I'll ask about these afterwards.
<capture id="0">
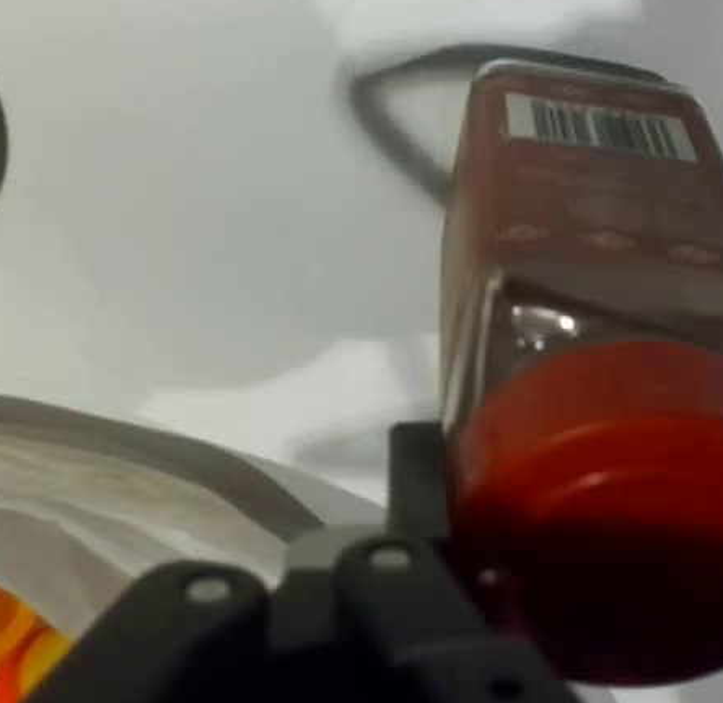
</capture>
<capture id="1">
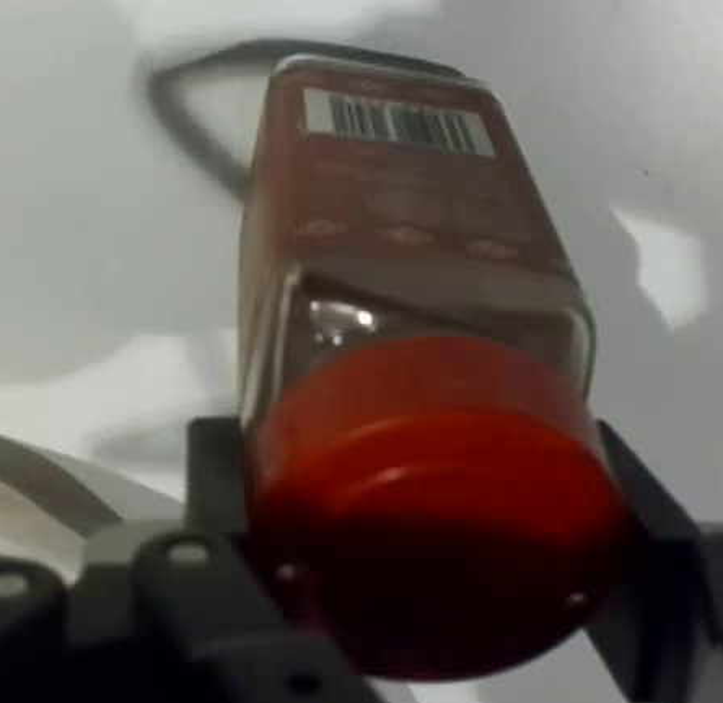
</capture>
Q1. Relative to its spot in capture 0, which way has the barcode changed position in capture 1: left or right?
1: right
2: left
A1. 2

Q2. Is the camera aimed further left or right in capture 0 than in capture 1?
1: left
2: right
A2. 1

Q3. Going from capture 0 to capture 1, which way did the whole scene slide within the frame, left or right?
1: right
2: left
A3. 2

